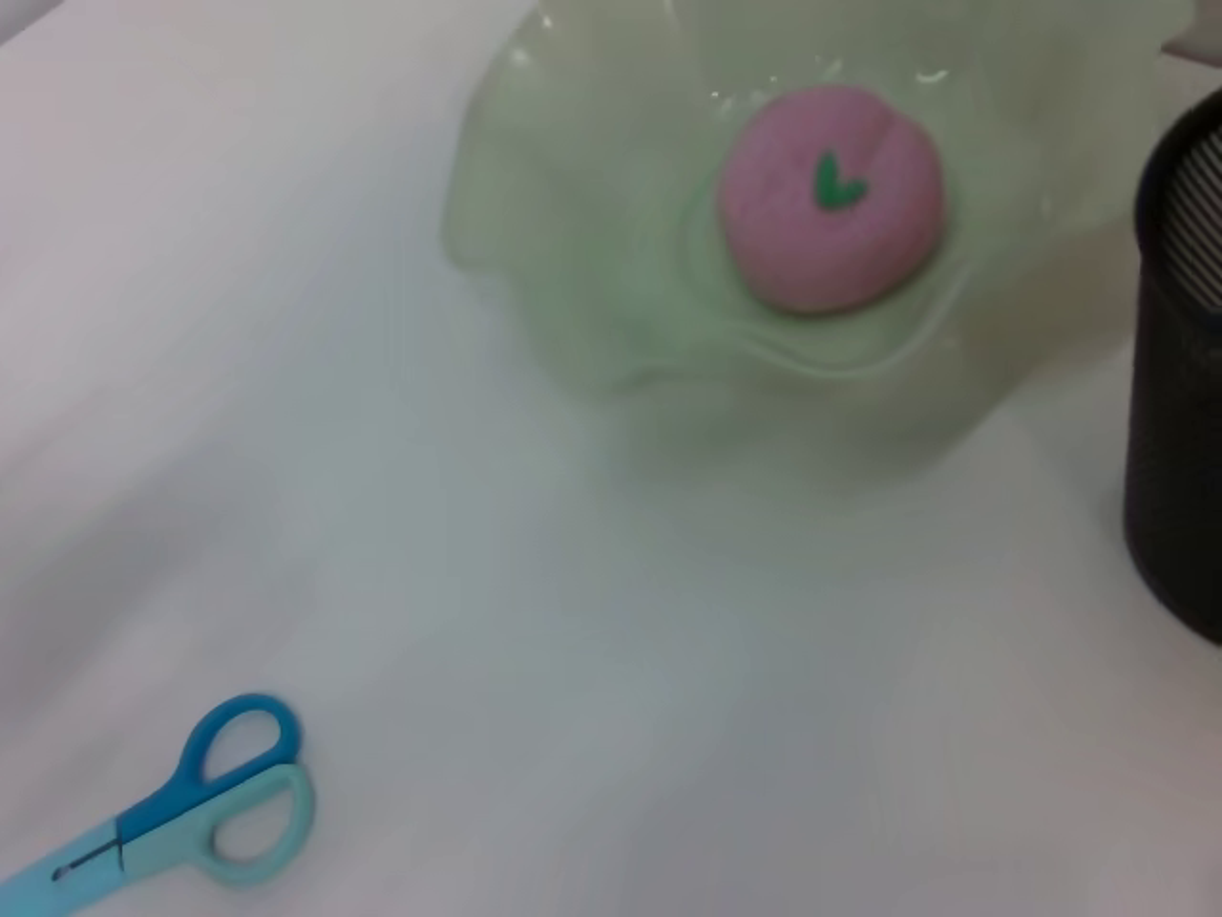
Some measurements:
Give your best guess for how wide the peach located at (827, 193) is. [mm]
64 millimeters
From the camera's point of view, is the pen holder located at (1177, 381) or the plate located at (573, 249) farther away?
The plate
